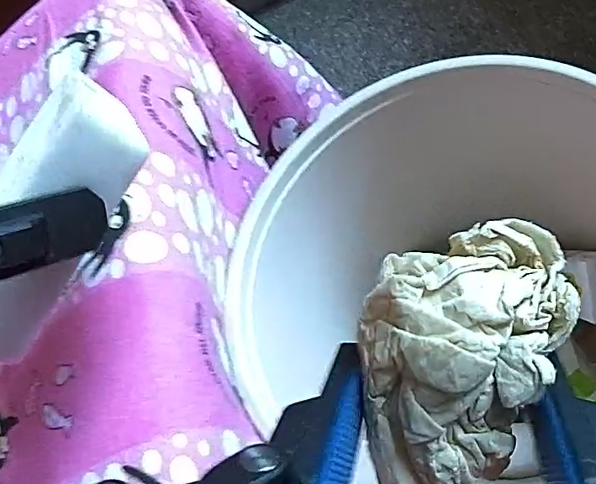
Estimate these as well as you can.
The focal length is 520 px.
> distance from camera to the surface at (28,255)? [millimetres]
about 127 mm
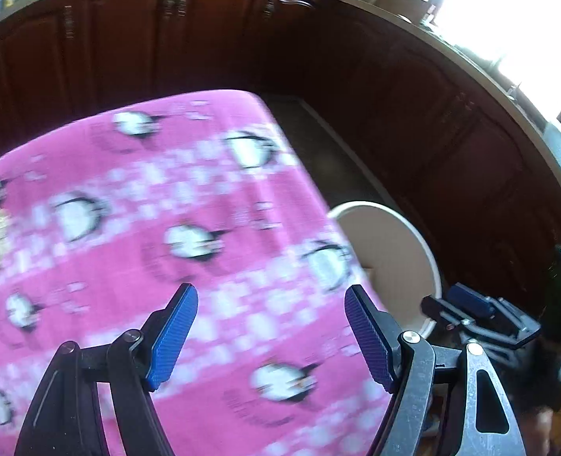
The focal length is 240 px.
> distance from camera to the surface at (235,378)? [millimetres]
about 156 mm
